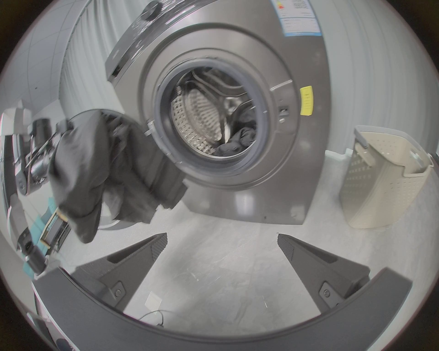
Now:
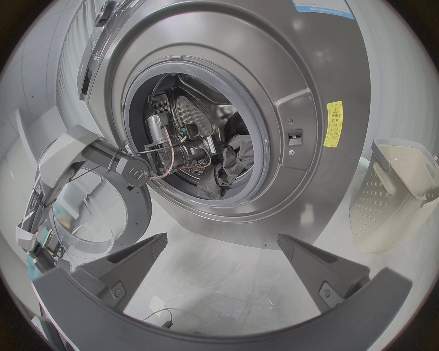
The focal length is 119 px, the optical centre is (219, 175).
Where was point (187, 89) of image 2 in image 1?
[199, 84]
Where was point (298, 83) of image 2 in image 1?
[284, 76]
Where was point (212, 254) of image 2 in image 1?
[215, 232]
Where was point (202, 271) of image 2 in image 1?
[206, 248]
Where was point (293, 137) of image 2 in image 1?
[282, 110]
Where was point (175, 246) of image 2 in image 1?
[179, 228]
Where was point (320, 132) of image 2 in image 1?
[299, 106]
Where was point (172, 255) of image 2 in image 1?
[175, 235]
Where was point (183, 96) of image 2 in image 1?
[196, 89]
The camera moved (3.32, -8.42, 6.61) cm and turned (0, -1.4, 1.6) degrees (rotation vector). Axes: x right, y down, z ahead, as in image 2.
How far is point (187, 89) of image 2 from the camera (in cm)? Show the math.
In image 1: (199, 84)
Lens distortion: too large to triangulate
Depth ≈ 39.2 cm
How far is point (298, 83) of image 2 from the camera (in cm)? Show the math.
In image 1: (284, 76)
Lens distortion: too large to triangulate
Depth ≈ 8.7 cm
